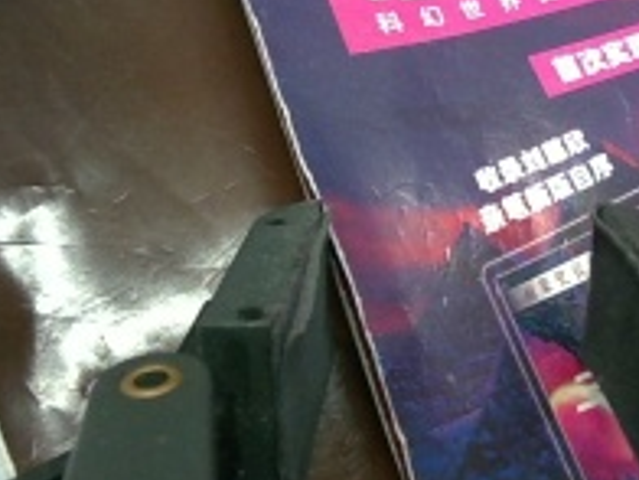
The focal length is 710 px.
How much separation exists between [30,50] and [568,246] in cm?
9.8

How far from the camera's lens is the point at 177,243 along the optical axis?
11.4cm

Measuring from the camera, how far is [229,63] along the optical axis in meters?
0.131

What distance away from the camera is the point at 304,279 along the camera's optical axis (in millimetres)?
80

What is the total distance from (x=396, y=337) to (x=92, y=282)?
0.047m

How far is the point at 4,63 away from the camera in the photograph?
0.391 feet

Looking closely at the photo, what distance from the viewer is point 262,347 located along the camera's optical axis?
0.069m

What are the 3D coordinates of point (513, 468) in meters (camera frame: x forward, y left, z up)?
(0.108, -0.030, -0.035)

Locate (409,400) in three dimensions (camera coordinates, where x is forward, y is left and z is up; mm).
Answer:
(110, -14, -25)

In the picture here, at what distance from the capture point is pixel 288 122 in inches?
4.99

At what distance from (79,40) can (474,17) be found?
0.246 ft

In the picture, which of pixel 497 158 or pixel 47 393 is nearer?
pixel 47 393

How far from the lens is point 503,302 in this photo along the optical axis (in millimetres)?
119

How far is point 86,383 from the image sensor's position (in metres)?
0.104

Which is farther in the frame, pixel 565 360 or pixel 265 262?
pixel 565 360

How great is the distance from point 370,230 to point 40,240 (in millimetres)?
51

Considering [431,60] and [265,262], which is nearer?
[265,262]
